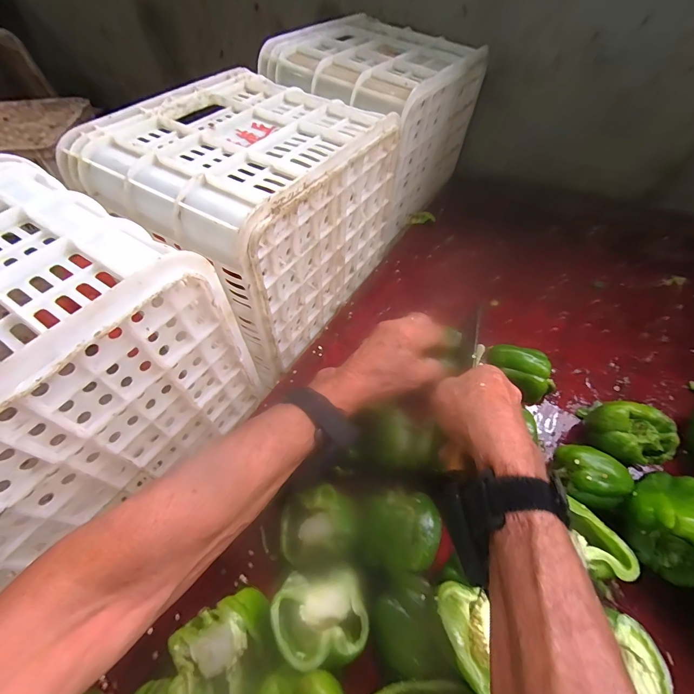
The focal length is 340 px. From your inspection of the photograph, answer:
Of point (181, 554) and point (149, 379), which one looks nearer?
point (181, 554)

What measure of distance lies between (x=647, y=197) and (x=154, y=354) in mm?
901

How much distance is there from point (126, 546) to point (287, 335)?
0.326 meters

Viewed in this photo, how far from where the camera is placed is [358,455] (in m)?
0.376

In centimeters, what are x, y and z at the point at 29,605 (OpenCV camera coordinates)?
(-15.3, 12.4, 16.2)

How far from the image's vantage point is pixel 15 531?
26.0 centimetres

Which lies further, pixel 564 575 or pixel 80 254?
pixel 80 254

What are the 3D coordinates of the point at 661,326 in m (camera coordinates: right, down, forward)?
(0.476, -0.031, 0.508)

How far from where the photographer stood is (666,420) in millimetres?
359

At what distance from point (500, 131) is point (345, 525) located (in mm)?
826

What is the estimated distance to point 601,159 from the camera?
66.9 centimetres

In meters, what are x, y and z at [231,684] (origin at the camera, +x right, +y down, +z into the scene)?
(-0.097, 0.283, 0.282)

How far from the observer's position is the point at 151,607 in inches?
7.79

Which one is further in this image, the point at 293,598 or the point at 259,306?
the point at 259,306

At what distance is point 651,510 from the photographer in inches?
12.25

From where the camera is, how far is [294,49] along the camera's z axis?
1.869 ft

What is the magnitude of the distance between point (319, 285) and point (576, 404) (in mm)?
383

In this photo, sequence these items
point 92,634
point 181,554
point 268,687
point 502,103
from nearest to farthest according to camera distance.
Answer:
point 92,634 → point 181,554 → point 268,687 → point 502,103

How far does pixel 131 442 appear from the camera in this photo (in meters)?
0.318

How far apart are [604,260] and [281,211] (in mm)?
575

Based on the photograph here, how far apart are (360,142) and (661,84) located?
1.873 ft

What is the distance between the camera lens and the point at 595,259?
0.596 m

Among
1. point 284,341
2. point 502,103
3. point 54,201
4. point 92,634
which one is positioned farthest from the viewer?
point 502,103
